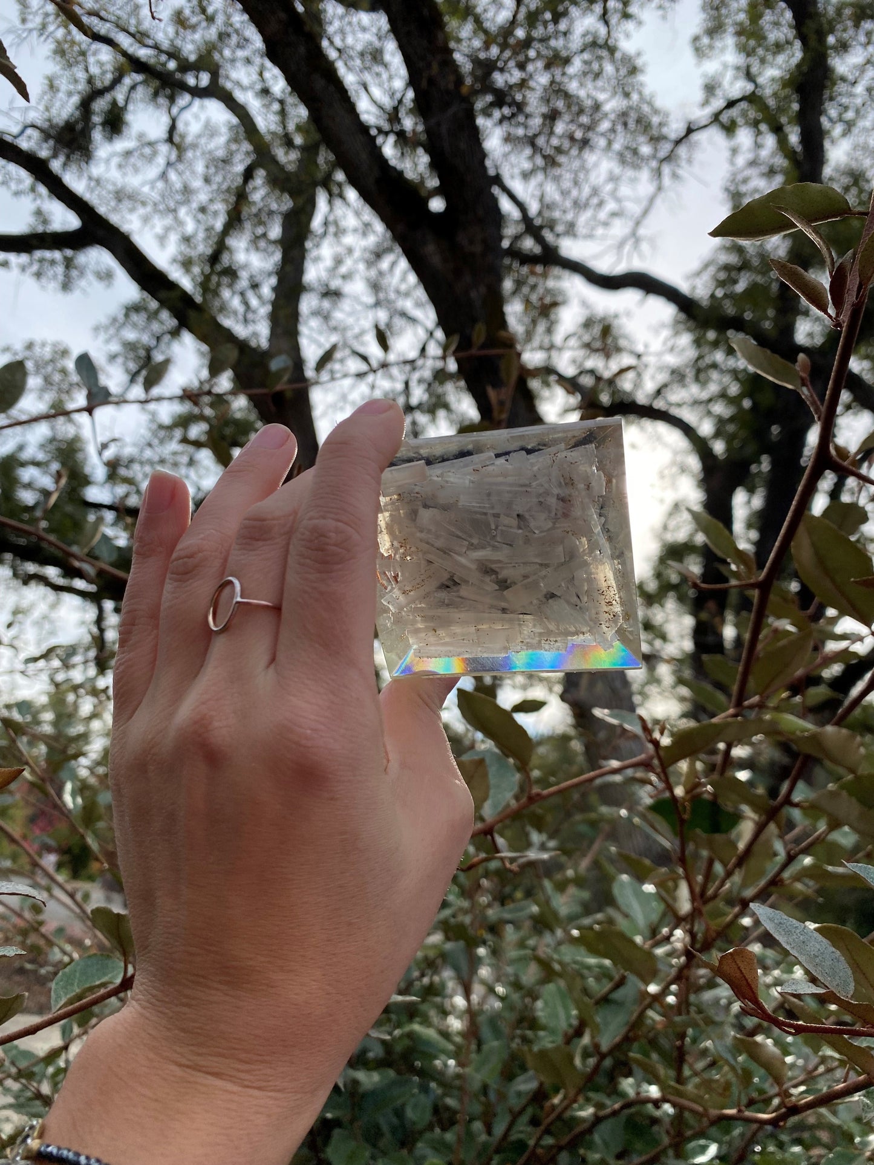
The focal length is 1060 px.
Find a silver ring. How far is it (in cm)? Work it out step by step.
Pixel: (233, 604)
Opposite edges: (206, 614), (275, 603)
Span in the image = sqrt((275 - 206)^2 + (614 - 603)^2) = 70 px
Actual span: about 1.8 cm
Depth = focal length * actual span / span in the image = 1060 * 1.8 / 70 = 27.3 cm
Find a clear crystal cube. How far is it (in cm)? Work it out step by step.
Pixel: (507, 554)
Opposite edges: (379, 609), (626, 502)
Span in the image = sqrt((626 - 379)^2 + (609 - 502)^2) = 269 px
Actual span: about 7.9 cm
Depth = focal length * actual span / span in the image = 1060 * 7.9 / 269 = 31.1 cm
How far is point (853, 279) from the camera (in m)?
0.251
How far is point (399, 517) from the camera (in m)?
0.315
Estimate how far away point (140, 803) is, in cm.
27.6
